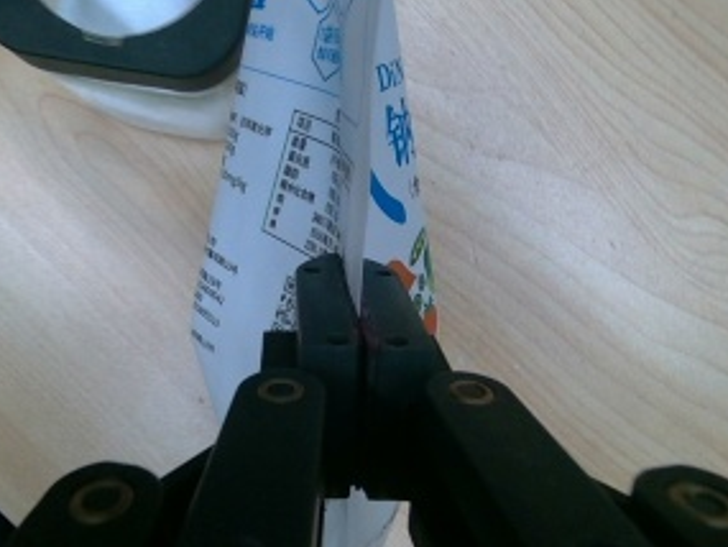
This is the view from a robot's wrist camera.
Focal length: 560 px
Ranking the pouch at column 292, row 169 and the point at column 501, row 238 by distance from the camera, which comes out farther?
point at column 501, row 238

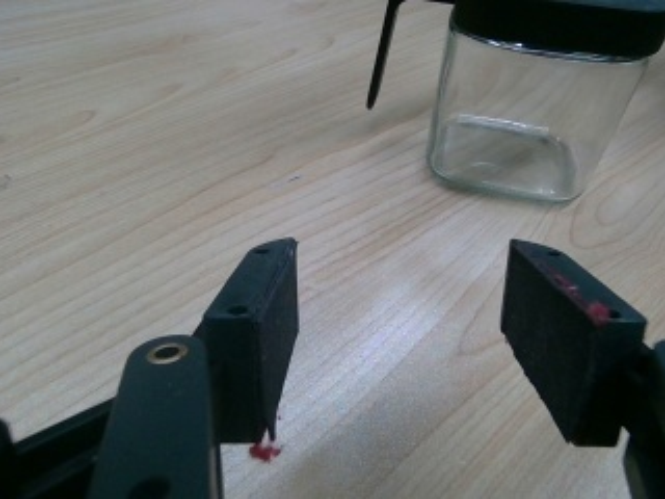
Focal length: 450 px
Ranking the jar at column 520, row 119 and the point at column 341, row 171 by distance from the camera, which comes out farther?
point at column 341, row 171

